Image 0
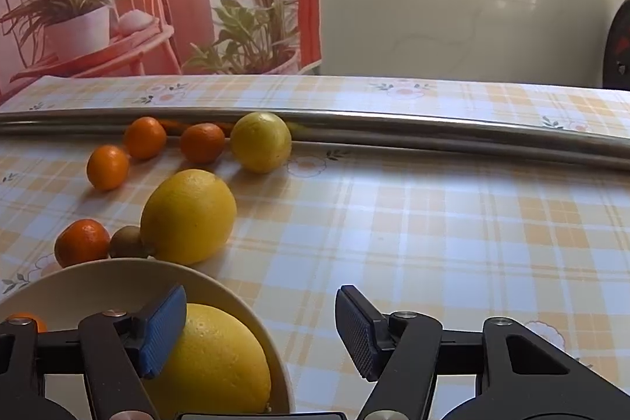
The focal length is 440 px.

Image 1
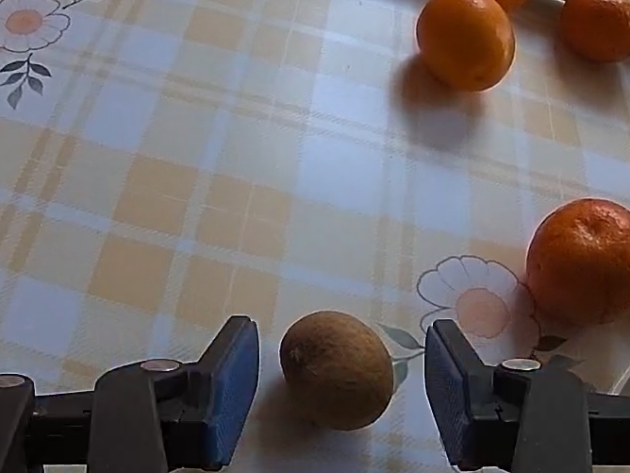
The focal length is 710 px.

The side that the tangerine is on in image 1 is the right.
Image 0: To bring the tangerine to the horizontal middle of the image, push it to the right.
